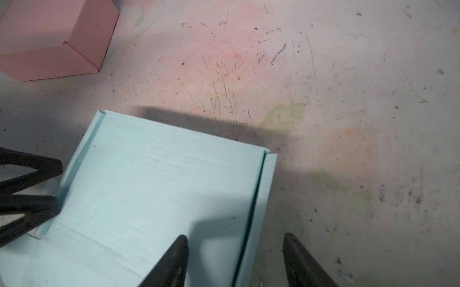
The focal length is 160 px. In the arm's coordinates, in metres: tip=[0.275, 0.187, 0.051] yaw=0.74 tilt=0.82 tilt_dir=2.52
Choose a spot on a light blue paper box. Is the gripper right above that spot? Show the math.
Light blue paper box: pixel (155, 181)
Going straight down, the gripper lands at: (232, 242)
Error right in the image ≈ -0.055 m
Error up in the image ≈ 0.036 m
Image right, in the arm's axes = (cos(yaw), sin(yaw)) = (cos(0.74), sin(0.74)) = (0.738, 0.674)
Image up, in the arm's axes = (-sin(yaw), cos(yaw)) = (-0.674, 0.738)
Move = error right · image right + error up · image up = -0.055 · (0.738, 0.674) + 0.036 · (-0.674, 0.738) = (-0.065, -0.011) m
Goal = tip + move = (0.275, 0.187) + (-0.065, -0.011) = (0.210, 0.176) m
Length of the move = √((-0.065)² + (-0.011)²) = 0.066 m
Lined up (within 0.02 m)? 0.066 ≥ 0.02, so no
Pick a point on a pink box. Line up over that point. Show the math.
Pink box: pixel (56, 34)
Going straight down, the gripper lands at: (232, 242)
Error right in the image ≈ -0.209 m
Error up in the image ≈ 0.203 m
Image right, in the arm's axes = (cos(yaw), sin(yaw)) = (cos(0.74), sin(0.74)) = (0.738, 0.674)
Image up, in the arm's axes = (-sin(yaw), cos(yaw)) = (-0.674, 0.738)
Move = error right · image right + error up · image up = -0.209 · (0.738, 0.674) + 0.203 · (-0.674, 0.738) = (-0.291, 0.009) m
Goal = tip + move = (0.275, 0.187) + (-0.291, 0.009) = (-0.016, 0.196) m
Length of the move = √((-0.291)² + 0.009²) = 0.291 m
Lined up to begin with (within 0.02 m)? 0.291 ≥ 0.02, so no
